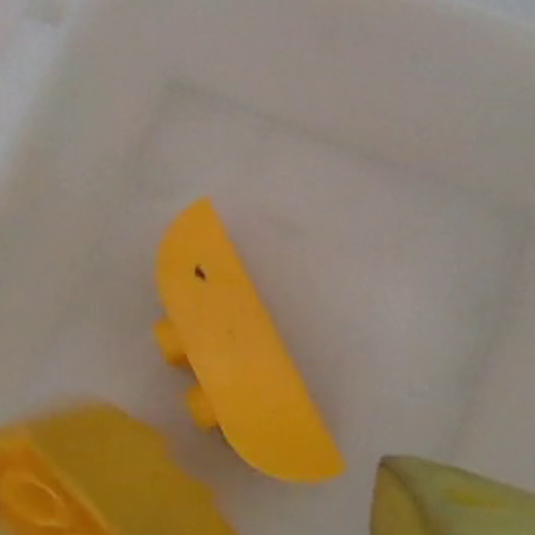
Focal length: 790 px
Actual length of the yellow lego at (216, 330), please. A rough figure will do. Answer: About 5 centimetres.
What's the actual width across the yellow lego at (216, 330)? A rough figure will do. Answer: It measures about 2 centimetres.
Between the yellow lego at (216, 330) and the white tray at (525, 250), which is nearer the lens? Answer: I'd say the yellow lego.
